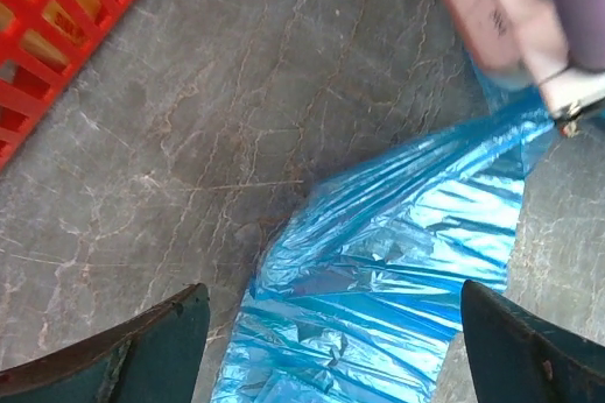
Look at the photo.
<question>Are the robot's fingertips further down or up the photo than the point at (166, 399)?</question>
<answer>up</answer>
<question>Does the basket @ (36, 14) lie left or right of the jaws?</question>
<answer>left</answer>
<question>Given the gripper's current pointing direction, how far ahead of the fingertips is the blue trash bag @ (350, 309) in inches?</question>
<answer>1.8</answer>
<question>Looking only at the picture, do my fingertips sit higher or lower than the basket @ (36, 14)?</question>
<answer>lower</answer>
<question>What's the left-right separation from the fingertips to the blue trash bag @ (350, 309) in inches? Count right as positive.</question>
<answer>+0.3</answer>
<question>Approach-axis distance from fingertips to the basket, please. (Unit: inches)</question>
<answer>3.8</answer>
